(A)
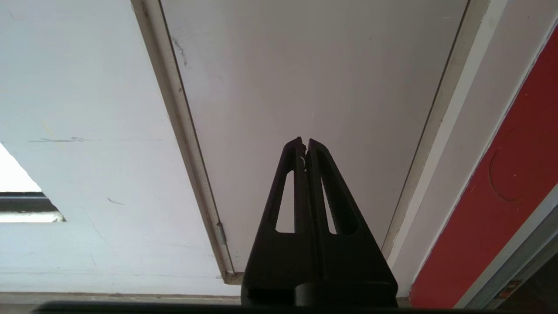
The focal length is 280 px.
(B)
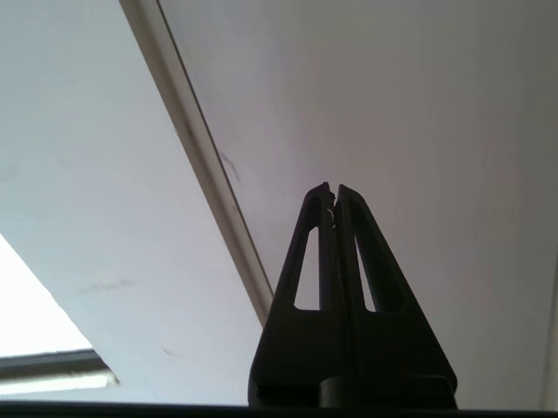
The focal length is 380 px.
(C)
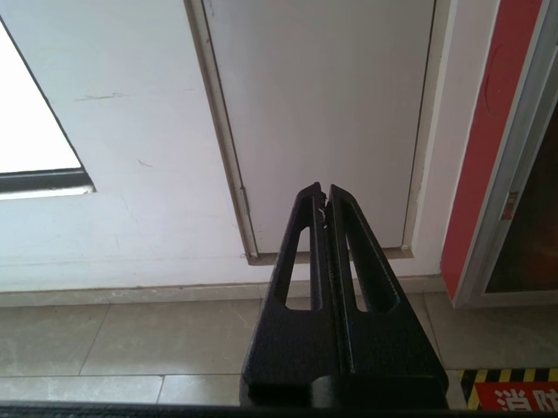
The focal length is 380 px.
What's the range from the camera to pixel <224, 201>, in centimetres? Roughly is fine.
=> The camera is 111 cm from pixel <224, 201>.
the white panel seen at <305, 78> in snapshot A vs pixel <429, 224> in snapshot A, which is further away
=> Pixel <429, 224> in snapshot A is deeper.
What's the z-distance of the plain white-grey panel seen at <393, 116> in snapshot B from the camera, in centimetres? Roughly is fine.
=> It's about 51 cm away.
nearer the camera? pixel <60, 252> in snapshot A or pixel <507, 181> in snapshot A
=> Pixel <507, 181> in snapshot A is nearer the lens.
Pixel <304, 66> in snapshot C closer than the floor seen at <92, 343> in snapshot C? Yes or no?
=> yes
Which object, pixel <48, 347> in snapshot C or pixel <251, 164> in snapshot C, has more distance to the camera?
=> Pixel <48, 347> in snapshot C is the more distant one.
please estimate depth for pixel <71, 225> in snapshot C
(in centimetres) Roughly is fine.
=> 121 cm or so.
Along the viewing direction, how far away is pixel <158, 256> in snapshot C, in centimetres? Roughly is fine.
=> The depth is 128 cm.
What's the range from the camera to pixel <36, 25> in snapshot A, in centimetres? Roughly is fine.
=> About 46 cm from the camera.
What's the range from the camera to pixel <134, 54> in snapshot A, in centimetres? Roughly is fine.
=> It's 48 cm away.
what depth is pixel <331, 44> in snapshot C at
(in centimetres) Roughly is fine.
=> Its depth is about 85 cm.
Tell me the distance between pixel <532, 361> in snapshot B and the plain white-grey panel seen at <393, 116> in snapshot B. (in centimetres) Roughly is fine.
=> Just about 57 cm.
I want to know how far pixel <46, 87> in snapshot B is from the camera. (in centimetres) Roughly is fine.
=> Maybe 54 cm.
